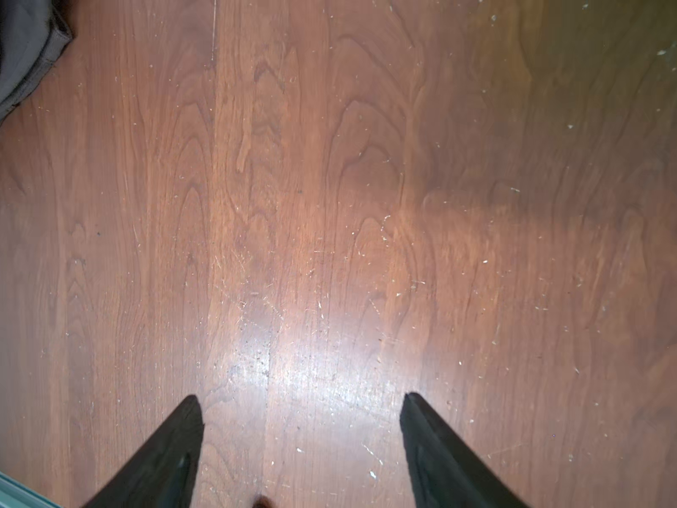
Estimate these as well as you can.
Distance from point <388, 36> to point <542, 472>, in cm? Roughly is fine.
~27cm
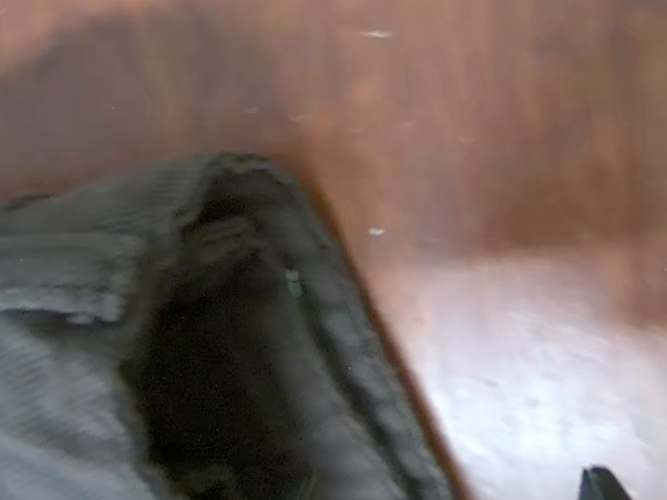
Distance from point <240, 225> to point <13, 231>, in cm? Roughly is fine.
~5cm
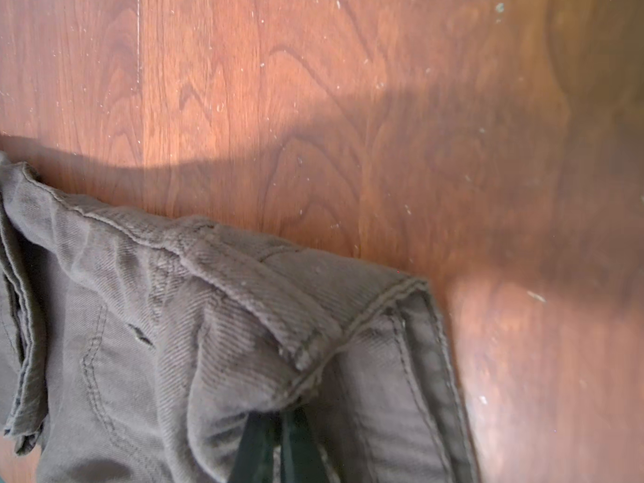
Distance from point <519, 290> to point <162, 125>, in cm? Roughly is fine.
~19cm
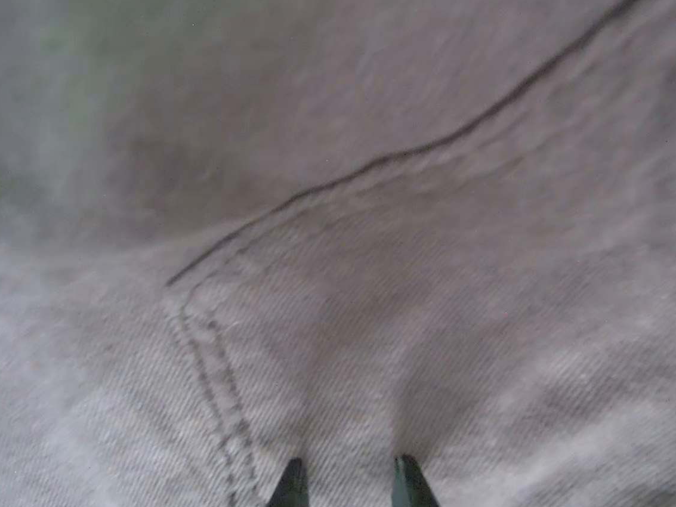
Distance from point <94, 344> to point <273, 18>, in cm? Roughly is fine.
~9cm
